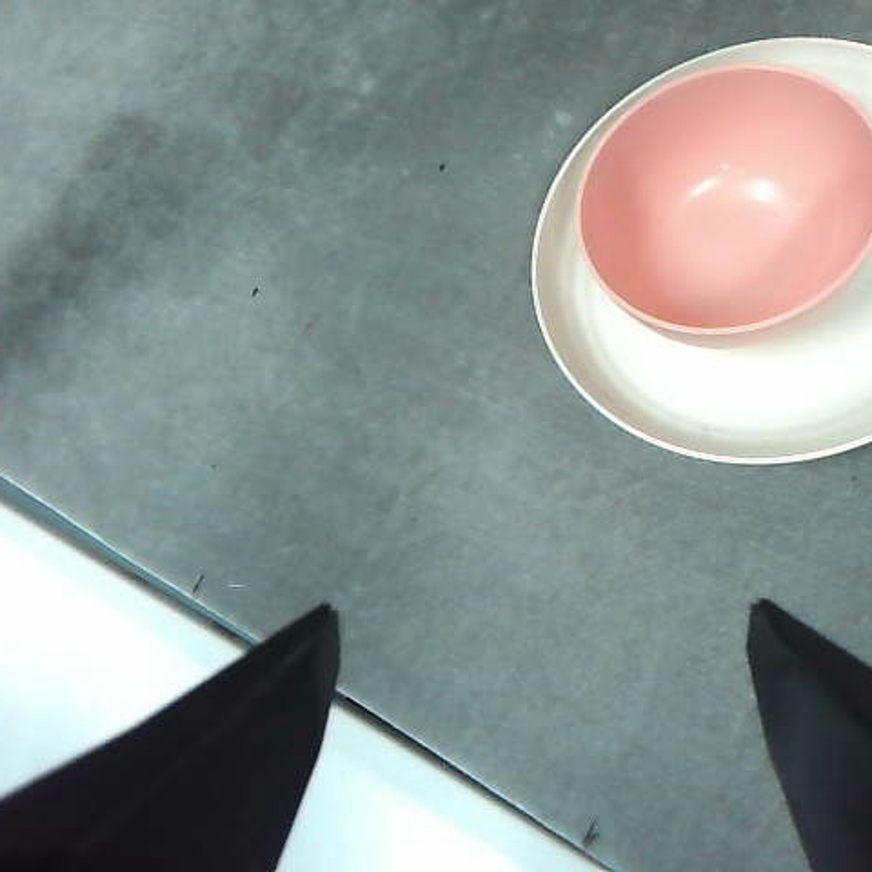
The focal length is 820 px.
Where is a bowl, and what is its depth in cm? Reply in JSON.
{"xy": [734, 191], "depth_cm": 39.3}
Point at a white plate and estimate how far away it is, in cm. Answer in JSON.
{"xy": [814, 386], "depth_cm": 35.0}
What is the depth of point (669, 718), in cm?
32.7
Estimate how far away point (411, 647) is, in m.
0.369
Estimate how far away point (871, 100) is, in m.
0.379
